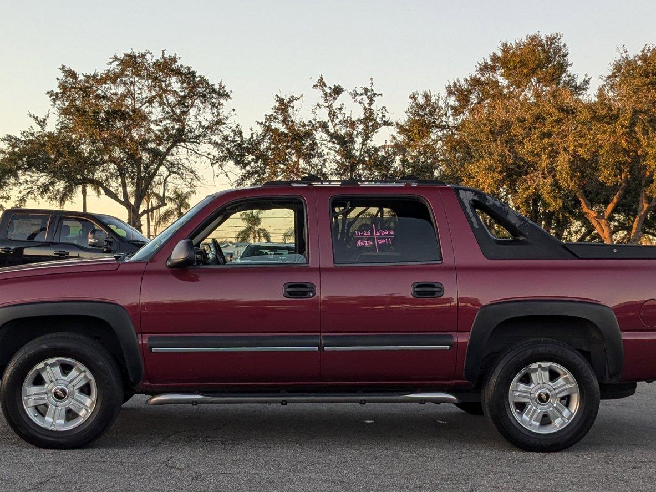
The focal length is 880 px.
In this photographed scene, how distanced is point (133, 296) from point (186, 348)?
20.0 inches

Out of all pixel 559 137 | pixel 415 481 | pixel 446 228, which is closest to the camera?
pixel 415 481

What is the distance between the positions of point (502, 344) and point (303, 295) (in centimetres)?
148

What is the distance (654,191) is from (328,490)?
33.2 m

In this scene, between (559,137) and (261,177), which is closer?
(559,137)

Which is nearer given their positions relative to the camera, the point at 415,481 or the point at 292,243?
the point at 415,481

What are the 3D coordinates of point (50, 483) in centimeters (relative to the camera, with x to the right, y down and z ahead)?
(-164, 140, 510)

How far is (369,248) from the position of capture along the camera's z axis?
6242mm

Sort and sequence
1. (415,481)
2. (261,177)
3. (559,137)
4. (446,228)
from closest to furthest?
(415,481)
(446,228)
(559,137)
(261,177)

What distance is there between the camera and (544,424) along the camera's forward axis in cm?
612

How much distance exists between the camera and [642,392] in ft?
29.3

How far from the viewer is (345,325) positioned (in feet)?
19.7

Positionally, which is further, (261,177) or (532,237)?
(261,177)

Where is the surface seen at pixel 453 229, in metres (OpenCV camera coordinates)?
(0.89, -0.11, 6.24)

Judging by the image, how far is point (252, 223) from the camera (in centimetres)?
659

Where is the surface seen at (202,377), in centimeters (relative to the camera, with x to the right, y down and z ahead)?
(-87, 91, 604)

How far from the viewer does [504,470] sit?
5.56 metres

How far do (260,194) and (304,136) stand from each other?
3661 cm

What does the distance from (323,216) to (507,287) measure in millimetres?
1387

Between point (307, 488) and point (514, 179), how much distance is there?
35.3 meters

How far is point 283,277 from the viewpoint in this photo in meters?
6.07

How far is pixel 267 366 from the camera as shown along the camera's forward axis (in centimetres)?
602

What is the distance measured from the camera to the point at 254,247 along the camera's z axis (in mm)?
6390
